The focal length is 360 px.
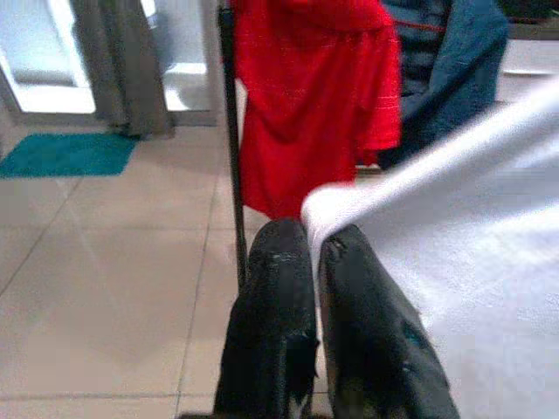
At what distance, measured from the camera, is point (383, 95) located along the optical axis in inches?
20.30

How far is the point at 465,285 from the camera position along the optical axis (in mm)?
102

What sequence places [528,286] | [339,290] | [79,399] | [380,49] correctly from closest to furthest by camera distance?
[339,290], [528,286], [380,49], [79,399]

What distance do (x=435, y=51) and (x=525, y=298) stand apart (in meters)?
0.606

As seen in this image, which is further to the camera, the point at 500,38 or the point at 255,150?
the point at 255,150

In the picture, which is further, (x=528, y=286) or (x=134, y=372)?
(x=134, y=372)

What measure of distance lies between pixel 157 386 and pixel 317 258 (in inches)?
35.21

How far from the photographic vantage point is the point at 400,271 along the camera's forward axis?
0.314 ft

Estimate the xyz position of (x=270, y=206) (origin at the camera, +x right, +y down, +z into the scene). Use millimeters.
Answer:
(-33, -3, 849)

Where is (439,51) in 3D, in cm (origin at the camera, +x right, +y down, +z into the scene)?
(23.6, -23.8, 54.1)

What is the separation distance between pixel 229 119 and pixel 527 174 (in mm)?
623

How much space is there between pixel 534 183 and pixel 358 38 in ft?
1.592

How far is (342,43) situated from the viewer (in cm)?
53.3

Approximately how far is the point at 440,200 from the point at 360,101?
0.490m

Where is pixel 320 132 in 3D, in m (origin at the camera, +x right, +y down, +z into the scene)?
(0.064, -0.136, 0.643)

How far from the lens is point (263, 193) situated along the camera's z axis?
0.851 m

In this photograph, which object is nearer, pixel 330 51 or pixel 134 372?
pixel 330 51

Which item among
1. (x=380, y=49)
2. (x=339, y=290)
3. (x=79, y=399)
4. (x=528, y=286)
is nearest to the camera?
(x=339, y=290)

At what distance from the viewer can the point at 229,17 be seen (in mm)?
552

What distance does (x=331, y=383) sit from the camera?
2.53 inches

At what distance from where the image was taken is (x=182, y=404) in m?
0.797

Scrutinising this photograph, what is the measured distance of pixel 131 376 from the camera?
830 mm

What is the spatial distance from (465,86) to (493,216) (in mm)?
598
